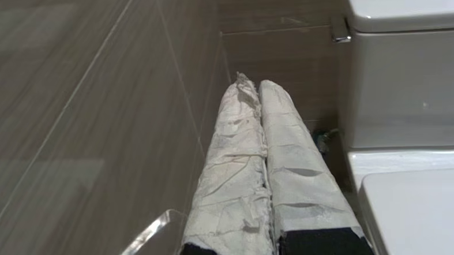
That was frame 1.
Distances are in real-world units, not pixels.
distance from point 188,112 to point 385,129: 372mm.
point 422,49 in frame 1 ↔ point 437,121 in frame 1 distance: 171mm.
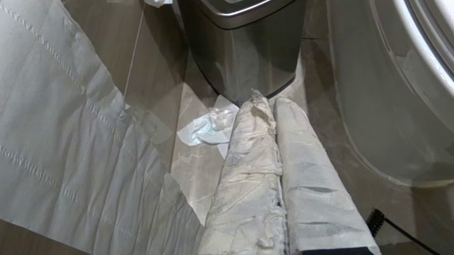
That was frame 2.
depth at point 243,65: 645mm.
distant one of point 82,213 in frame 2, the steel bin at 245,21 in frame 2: The steel bin at 245,21 in frame 2.
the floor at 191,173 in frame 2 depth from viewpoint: 736mm.
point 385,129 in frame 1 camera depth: 699mm.
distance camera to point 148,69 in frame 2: 601mm.
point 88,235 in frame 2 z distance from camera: 229mm.
